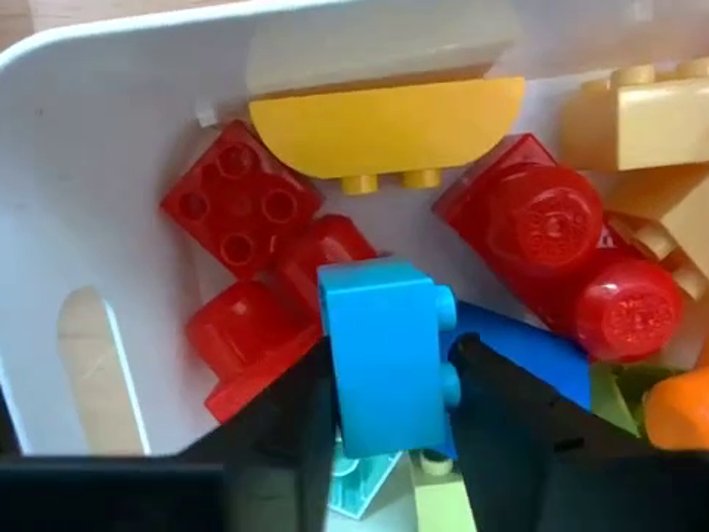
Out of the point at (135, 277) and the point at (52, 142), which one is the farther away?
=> point at (135, 277)
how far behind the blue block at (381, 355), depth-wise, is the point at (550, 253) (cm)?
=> 2.7
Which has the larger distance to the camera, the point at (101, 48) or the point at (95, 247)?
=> point at (95, 247)
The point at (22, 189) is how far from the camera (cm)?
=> 8.0
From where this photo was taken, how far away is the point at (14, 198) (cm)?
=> 7.8
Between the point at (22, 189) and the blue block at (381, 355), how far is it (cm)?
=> 6.8
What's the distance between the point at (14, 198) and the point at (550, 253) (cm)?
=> 11.0
